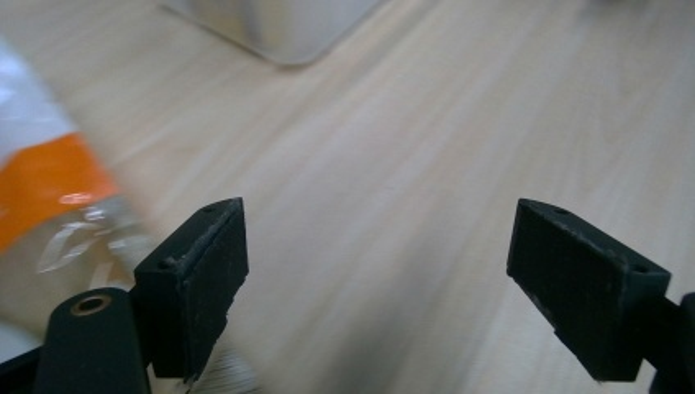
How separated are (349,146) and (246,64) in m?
0.09

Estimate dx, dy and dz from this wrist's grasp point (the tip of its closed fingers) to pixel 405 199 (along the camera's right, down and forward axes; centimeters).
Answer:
(1.7, -0.5, 5.4)

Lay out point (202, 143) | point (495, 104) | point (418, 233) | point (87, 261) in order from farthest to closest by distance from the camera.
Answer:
point (495, 104), point (202, 143), point (418, 233), point (87, 261)

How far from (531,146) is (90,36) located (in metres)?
0.27

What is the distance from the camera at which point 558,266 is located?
7.9 cm

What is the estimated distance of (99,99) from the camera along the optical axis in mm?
192

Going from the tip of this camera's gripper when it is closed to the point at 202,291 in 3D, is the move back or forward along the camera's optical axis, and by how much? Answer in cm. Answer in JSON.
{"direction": "back", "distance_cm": 4.5}

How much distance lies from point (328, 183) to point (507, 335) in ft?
0.32

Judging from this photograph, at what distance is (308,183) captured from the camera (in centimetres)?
16.9

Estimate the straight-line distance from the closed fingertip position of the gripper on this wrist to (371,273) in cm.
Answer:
4.3

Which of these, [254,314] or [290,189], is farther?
[290,189]

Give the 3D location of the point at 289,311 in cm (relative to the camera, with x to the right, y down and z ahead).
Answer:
(-2.2, 4.5, 13.9)

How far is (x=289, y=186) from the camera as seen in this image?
16.8cm

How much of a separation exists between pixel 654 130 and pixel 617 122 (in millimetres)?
20

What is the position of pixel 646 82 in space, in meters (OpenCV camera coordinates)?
(0.183, -0.069, 0.214)

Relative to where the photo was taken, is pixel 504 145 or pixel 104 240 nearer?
pixel 104 240

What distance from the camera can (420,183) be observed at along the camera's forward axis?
171 millimetres

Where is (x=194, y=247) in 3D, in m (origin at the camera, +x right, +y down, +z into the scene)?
(-0.029, 0.010, 0.067)

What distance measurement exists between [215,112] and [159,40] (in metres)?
0.07

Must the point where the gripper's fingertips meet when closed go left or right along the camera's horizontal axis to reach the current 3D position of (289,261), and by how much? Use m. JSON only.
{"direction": "left", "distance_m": 0.034}

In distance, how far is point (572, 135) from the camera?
190 mm

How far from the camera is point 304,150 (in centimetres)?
17.9

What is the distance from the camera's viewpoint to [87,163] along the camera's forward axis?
14.2cm

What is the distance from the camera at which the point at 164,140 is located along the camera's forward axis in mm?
179

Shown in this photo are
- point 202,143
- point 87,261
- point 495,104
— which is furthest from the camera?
point 495,104

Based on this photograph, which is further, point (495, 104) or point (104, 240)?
point (495, 104)

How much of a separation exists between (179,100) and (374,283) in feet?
0.47
